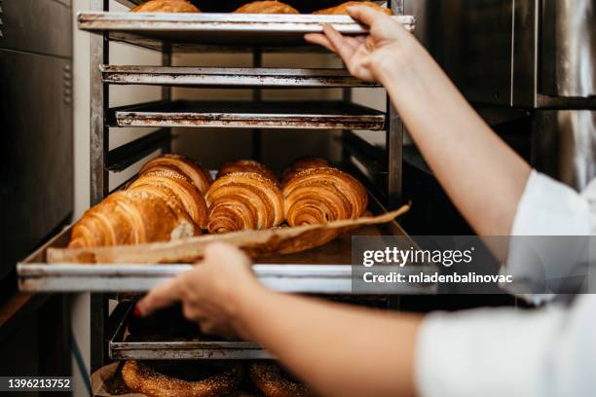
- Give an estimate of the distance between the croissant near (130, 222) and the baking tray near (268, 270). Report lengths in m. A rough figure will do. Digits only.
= 0.17
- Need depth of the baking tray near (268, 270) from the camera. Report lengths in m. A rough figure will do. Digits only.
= 0.92
